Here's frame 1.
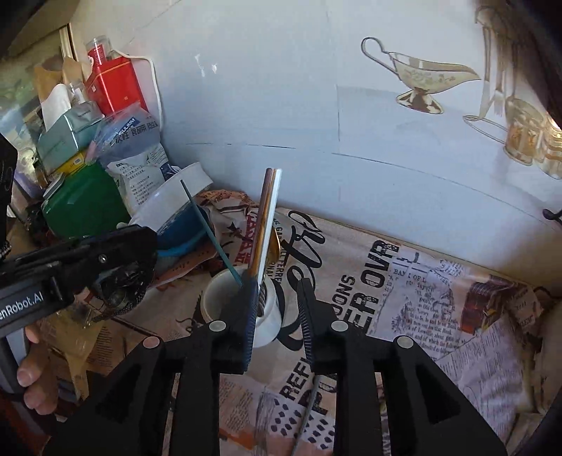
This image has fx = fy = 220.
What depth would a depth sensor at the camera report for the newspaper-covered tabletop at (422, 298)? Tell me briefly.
Looks like 276 millimetres.
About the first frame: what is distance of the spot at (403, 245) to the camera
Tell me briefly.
About 284 millimetres from the camera.
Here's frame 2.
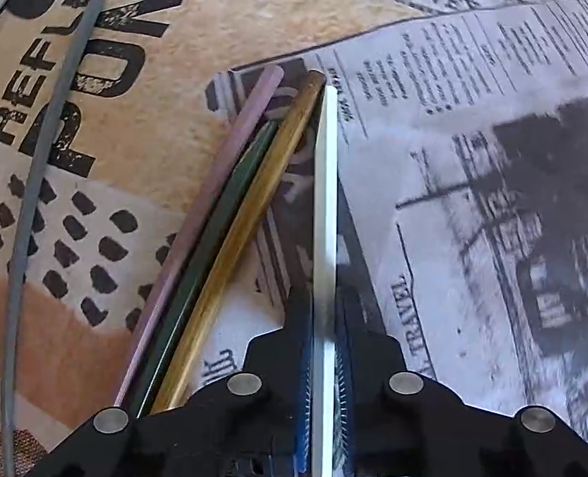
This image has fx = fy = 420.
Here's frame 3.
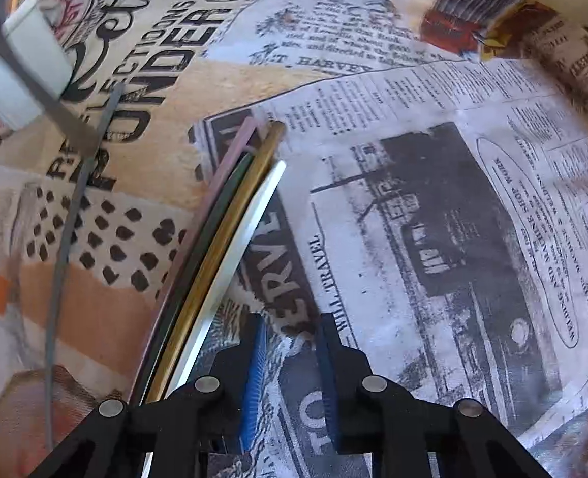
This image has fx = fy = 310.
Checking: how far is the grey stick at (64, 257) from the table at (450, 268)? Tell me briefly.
Approximately 200 millimetres.
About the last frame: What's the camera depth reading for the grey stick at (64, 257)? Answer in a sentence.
I'd say 140 millimetres.
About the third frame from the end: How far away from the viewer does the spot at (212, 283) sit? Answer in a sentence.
The spot at (212, 283) sits about 262 millimetres away.
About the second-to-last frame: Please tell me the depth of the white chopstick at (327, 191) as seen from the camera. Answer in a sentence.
The depth is 131 millimetres.
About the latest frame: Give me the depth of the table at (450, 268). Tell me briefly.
Looks like 132 millimetres.
